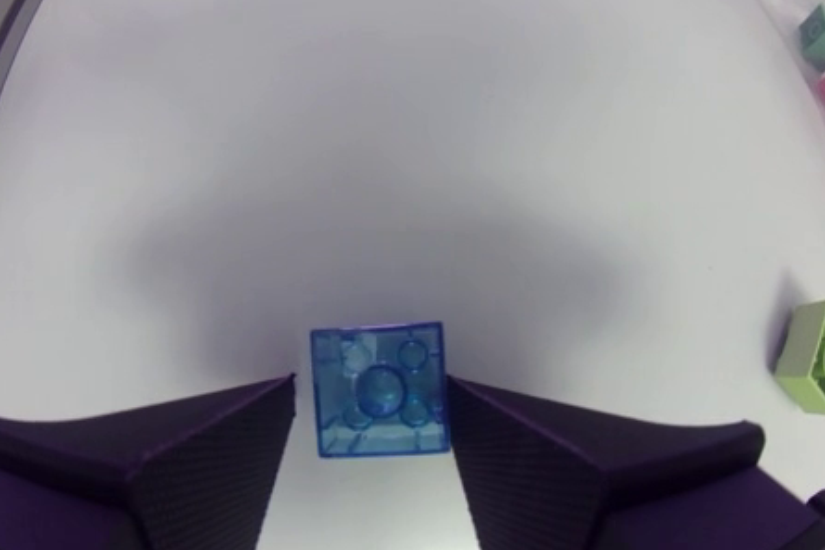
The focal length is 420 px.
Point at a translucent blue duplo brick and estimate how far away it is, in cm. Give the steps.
Position in the image: (377, 362)
Edges: (316, 395), (443, 387)
Span in pixels = √((443 − 316)² + (395 − 387)²) = 127 px
True span ≈ 3.3 cm
Distance from the camera = focal length × true span ÷ span in pixels = 420 × 3.3 ÷ 127 = 10.9 cm
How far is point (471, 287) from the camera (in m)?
0.12
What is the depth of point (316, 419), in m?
0.11
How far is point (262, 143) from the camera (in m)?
0.14
